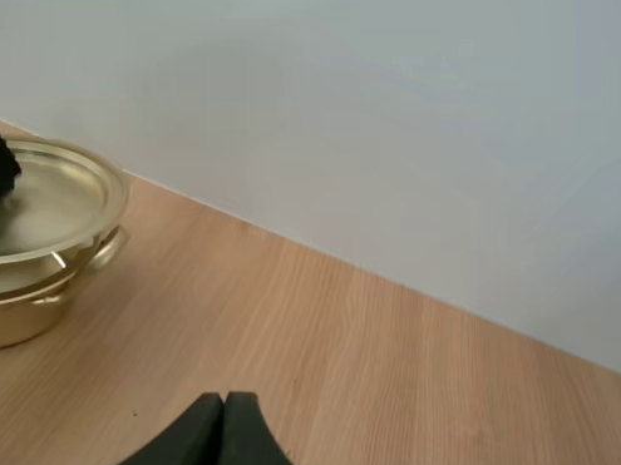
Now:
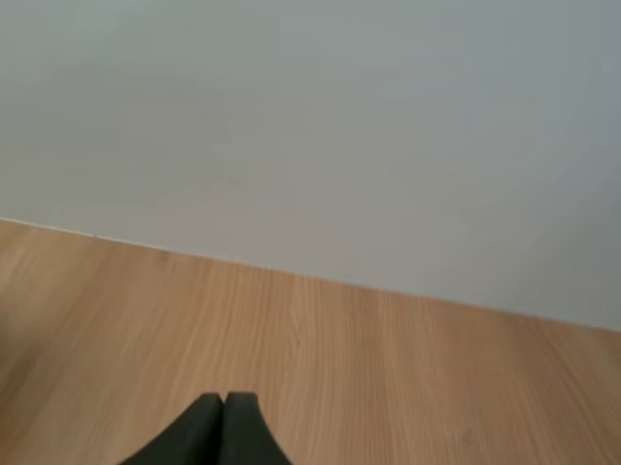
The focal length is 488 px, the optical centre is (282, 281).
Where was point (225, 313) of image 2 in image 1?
[290, 288]
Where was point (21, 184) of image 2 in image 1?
[137, 140]
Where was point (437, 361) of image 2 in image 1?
[465, 368]
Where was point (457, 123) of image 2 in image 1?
[532, 165]
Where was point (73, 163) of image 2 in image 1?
[186, 131]
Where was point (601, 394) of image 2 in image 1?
[606, 430]
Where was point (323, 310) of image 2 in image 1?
[374, 302]
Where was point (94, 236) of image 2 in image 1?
[187, 196]
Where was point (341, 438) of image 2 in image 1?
[373, 413]
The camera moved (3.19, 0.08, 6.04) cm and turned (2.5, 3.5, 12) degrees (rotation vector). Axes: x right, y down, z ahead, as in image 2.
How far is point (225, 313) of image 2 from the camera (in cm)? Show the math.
Same point in image 1: (290, 288)
Lens distortion: small
Corrected for the turn = (290, 288) rotated by (-2.5, -3.5, -12) degrees = (264, 310)
Parallax in x = 264 − 225 = 39 px
Pixels from centre = 264 − 282 = -18 px
Depth = (focal length × move right − pixels from centre × move ahead) ÷ parallax = (488 × 3.19 − (-18) × 6.04) ÷ 39 = (1556.72 − (-108.72)) ÷ 39 = 1665.44 ÷ 39 = 42.7 cm
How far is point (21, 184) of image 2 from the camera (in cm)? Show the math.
Same point in image 1: (137, 140)
Lens distortion: small
Corrected for the turn = (137, 140) rotated by (-2.5, -3.5, -12) degrees = (81, 196)
Parallax in x = 81 − 21 = 60 px
Pixels from centre = 81 − 282 = -201 px
Depth = (focal length × move right − pixels from centre × move ahead) ÷ parallax = (488 × 3.19 − (-201) × 6.04) ÷ 60 = (1556.72 − (-1214.04)) ÷ 60 = 2770.76 ÷ 60 = 46.2 cm
